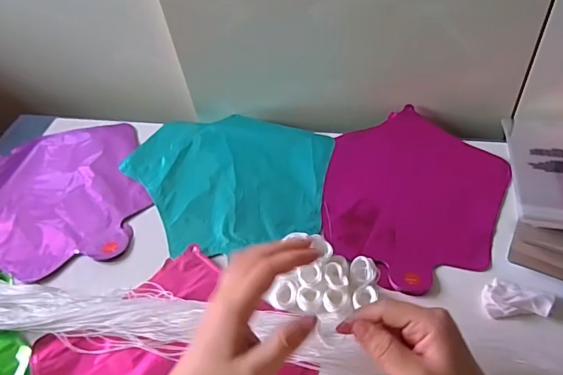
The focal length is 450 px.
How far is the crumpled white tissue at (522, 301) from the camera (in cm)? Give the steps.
Endpoints: (480, 295), (550, 312)
Actual span ≈ 6.7 cm
Span in the image = sqrt((550 - 480)^2 + (312 - 295)^2) = 72 px
Distance = focal length * actual span / span in the image = 450 * 6.7 / 72 = 41.9 cm
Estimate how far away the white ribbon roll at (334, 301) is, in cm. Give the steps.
Endpoints: (322, 300), (349, 300)
Actual span ≈ 2.6 cm
Span in the image = 349 - 322 = 27 px
Distance = focal length * actual span / span in the image = 450 * 2.6 / 27 = 43.3 cm
